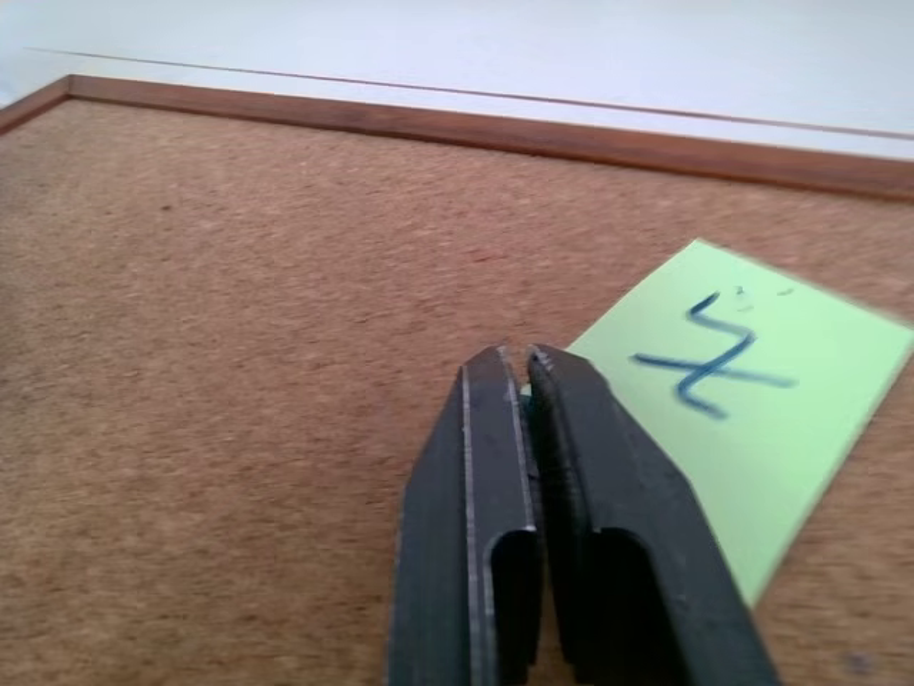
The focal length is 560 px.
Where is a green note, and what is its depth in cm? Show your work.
Position in the image: (743, 408)
Edges: (598, 320), (835, 469)
Size in pixels = √((835 - 598)² + (469 - 320)²) = 280 px
Physical size ≈ 5.2 cm
Distance from the camera = focal length · physical size / size in pixels = 560 · 5.2 / 280 = 10.4 cm
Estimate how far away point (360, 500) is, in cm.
10.1
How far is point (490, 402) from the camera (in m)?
0.08
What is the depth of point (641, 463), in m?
0.07
